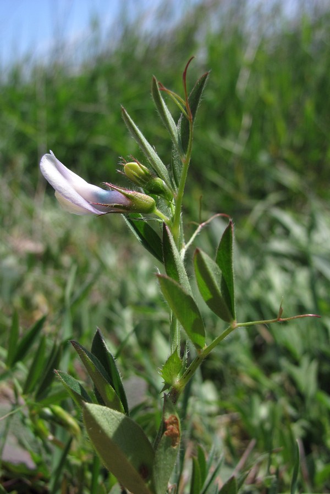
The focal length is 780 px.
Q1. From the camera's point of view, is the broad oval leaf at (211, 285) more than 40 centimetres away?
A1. nope

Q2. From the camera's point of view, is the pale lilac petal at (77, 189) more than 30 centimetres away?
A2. nope

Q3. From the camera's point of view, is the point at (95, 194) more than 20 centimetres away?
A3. nope

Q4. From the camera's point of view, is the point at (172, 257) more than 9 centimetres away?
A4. yep

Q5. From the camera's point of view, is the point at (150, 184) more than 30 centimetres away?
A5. nope

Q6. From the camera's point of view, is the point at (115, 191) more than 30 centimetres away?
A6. nope

